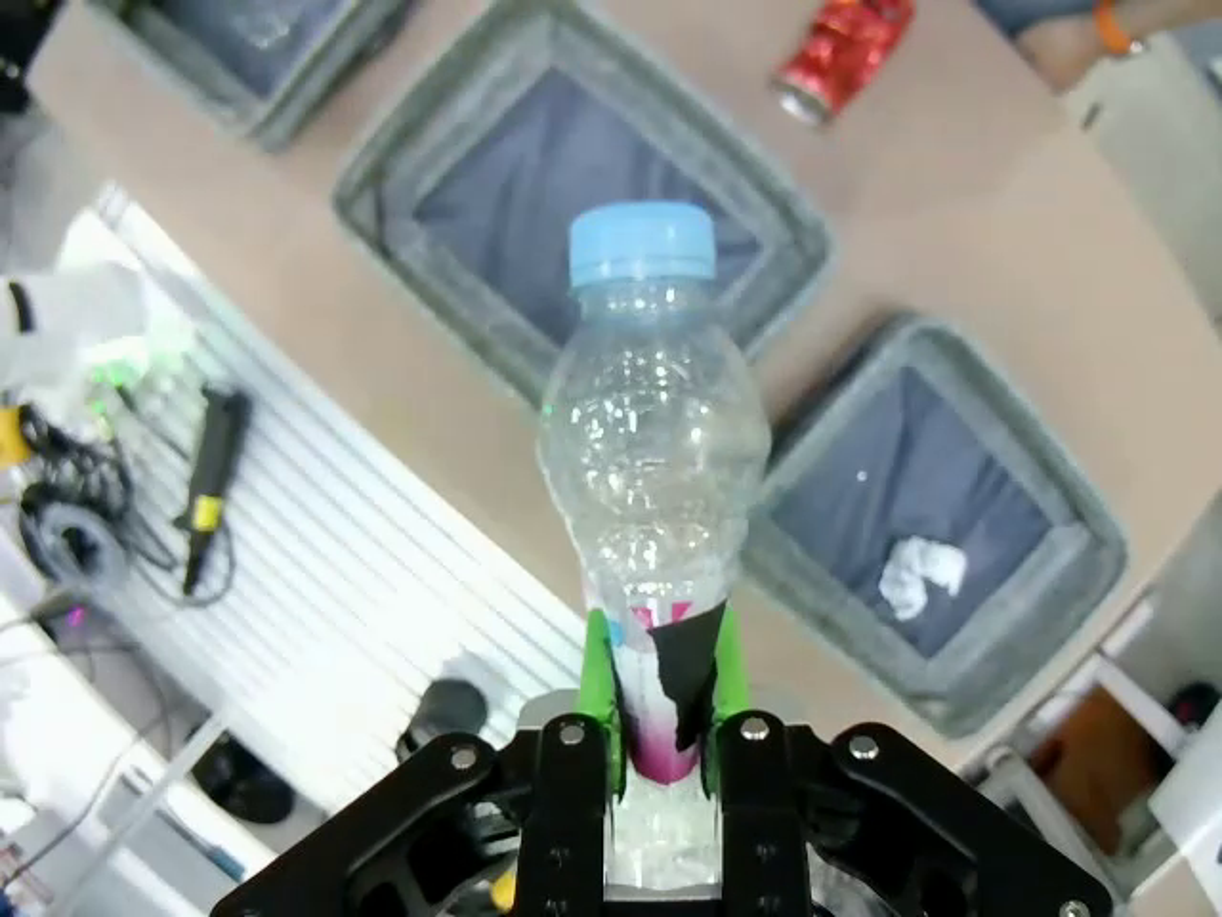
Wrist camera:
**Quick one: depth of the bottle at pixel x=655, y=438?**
about 13 cm

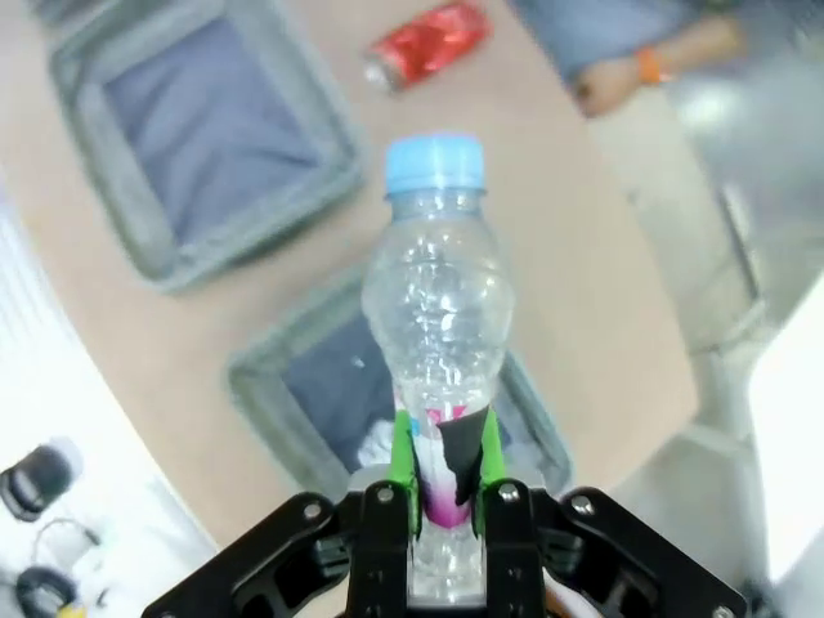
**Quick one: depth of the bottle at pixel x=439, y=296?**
about 13 cm

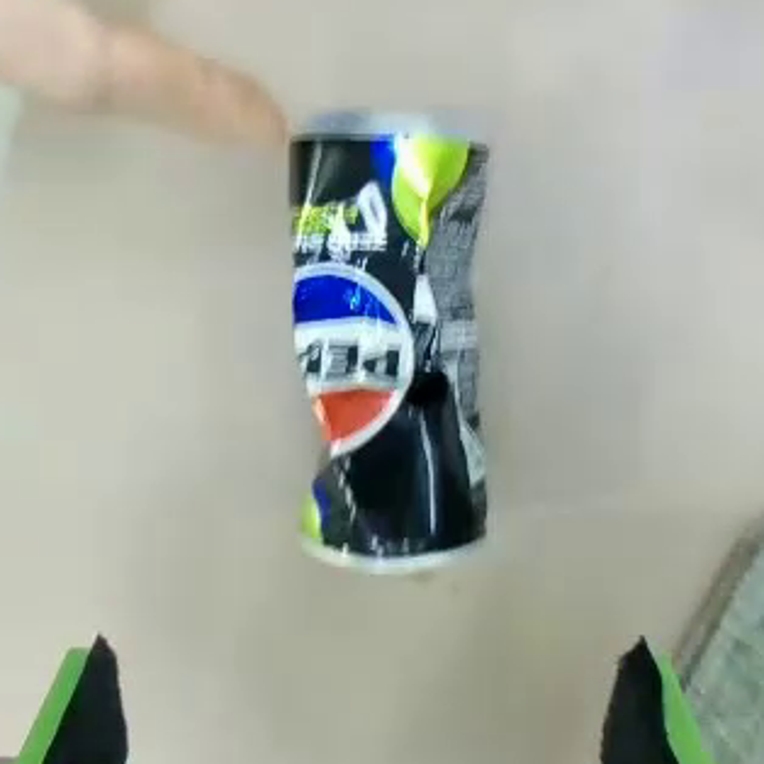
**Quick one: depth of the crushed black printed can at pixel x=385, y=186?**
about 20 cm

